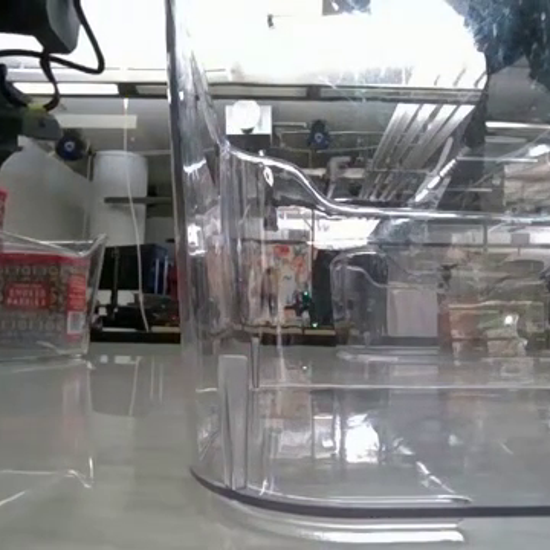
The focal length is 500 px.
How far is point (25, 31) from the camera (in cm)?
38.9
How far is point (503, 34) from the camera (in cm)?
45.7
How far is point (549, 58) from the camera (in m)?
0.406
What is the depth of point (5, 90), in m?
0.437
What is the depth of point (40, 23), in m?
0.378
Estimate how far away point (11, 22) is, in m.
0.380
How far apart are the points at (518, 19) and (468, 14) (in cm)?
8.5
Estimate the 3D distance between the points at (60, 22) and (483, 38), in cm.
37.4
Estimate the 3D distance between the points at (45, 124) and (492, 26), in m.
0.396
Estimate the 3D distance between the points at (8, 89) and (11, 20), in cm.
8.1
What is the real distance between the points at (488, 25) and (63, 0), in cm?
36.1
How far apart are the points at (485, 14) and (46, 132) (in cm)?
36.2
